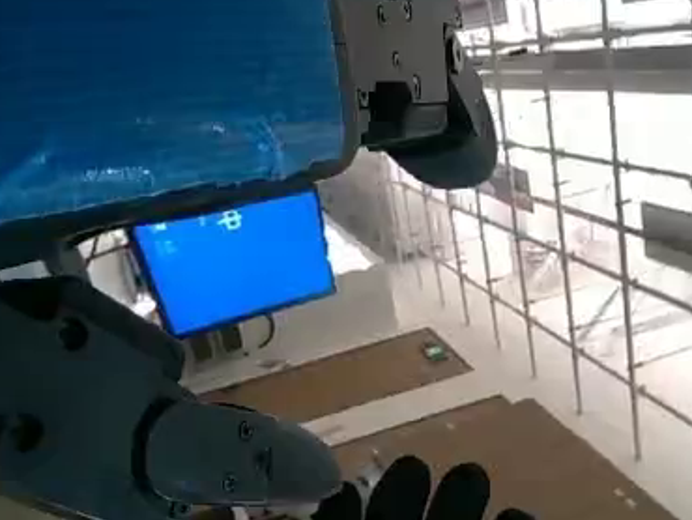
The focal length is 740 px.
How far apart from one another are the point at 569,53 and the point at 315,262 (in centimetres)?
271.2

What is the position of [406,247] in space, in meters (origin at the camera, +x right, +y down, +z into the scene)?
(0.492, -0.092, 5.927)

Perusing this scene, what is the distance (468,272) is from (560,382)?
1.42 metres

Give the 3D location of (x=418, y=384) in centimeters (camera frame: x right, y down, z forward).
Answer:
(45.9, 79.2, 462.2)

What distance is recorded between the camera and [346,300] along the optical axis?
5392 millimetres

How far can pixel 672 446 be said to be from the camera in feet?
11.21

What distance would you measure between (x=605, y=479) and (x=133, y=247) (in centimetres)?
261.3

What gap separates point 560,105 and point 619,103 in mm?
534

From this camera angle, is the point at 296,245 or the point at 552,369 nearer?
the point at 296,245

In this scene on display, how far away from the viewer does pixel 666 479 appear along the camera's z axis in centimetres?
323.5

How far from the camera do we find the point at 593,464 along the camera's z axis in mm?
3328

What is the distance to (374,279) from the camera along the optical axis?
17.746ft

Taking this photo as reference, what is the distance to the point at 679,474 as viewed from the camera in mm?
3236

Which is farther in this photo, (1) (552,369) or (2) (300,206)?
(1) (552,369)

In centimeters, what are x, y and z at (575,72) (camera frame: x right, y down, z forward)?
(114.2, -93.3, 368.7)

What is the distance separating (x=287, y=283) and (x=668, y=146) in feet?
7.87

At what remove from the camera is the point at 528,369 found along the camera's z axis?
453.8 cm

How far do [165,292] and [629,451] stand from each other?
284.9 cm

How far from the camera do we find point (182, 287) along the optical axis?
1.42m

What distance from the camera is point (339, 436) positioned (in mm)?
4196
